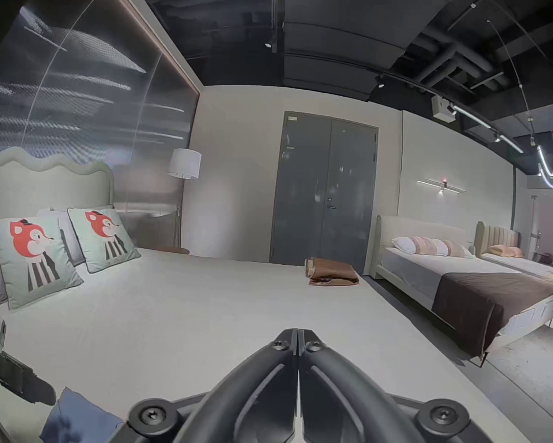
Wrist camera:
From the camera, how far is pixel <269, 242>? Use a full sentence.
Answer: Relative to the camera, pixel <269, 242> sits at a depth of 297 centimetres.
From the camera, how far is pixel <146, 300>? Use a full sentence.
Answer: Relative to the camera, pixel <146, 300> sits at a depth of 66 centimetres.
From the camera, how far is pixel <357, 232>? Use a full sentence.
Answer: Relative to the camera, pixel <357, 232> sits at a depth of 293 centimetres.
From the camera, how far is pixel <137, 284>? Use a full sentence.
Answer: Relative to the camera, pixel <137, 284> sits at a depth of 78 centimetres.
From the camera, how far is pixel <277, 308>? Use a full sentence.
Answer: Relative to the camera, pixel <277, 308> sits at a depth of 73 centimetres.
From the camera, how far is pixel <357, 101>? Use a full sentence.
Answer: Relative to the camera, pixel <357, 101> sits at a depth of 280 centimetres.
